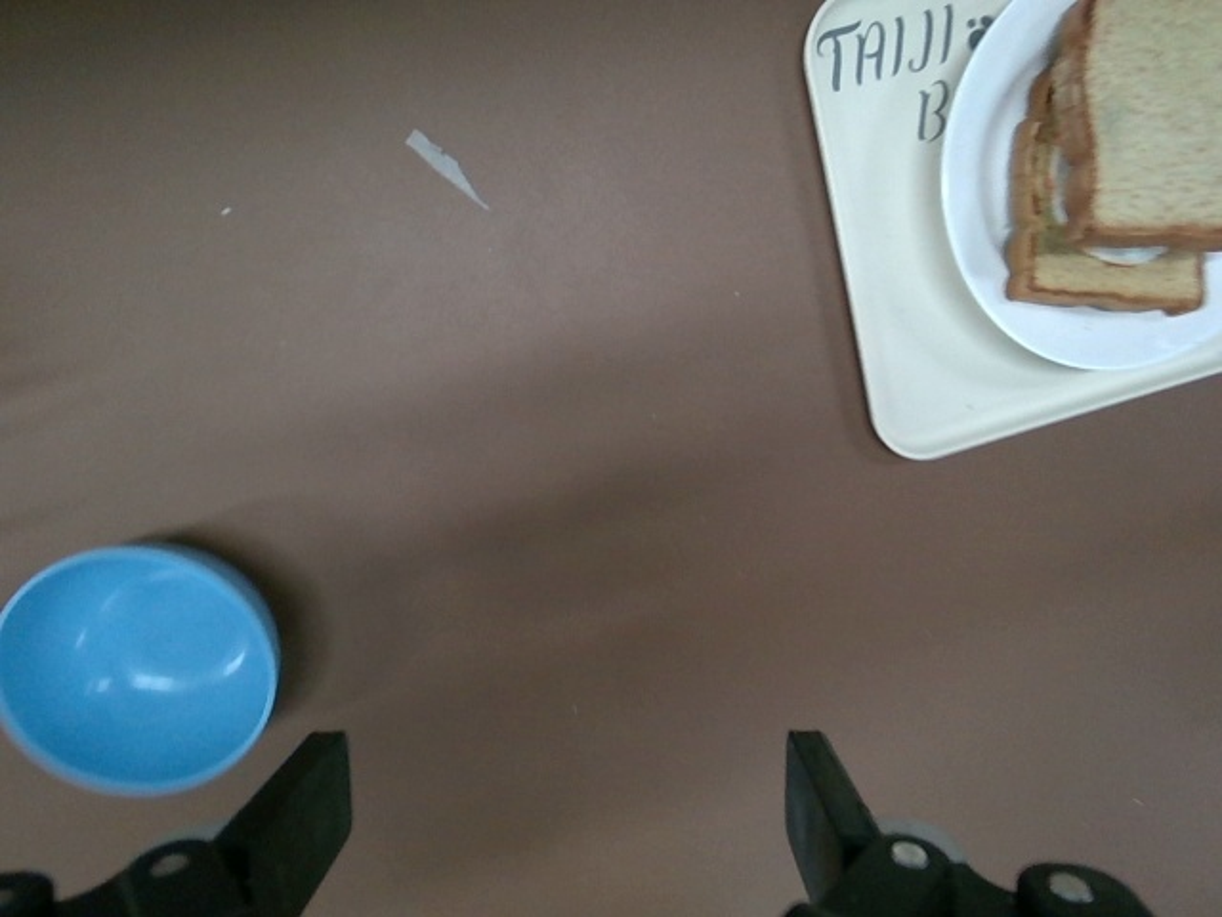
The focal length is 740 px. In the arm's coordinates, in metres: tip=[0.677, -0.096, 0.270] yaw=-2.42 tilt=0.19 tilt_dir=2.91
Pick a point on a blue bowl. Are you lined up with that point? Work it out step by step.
Blue bowl: at (136, 671)
Where the gripper would land: (546, 461)
Offset right in the image: about -0.236 m
Offset up in the image: about -0.106 m
Image right, in the arm's axes = (cos(yaw), sin(yaw)) = (cos(-2.42), sin(-2.42)) = (-0.751, -0.661)
Image up, in the arm's axes = (-sin(yaw), cos(yaw)) = (0.661, -0.751)
Move = offset right * image right + offset up * image up = -0.236 * (-0.751, -0.661) + (-0.106) * (0.661, -0.751) = (0.107, 0.236) m
Target = tip + move = (0.677, -0.096) + (0.107, 0.236) = (0.784, 0.140) m
Length of the move = sqrt(0.107^2 + 0.236^2) = 0.259 m
Lined up (within 0.02 m)? 0.259 >= 0.02, so no
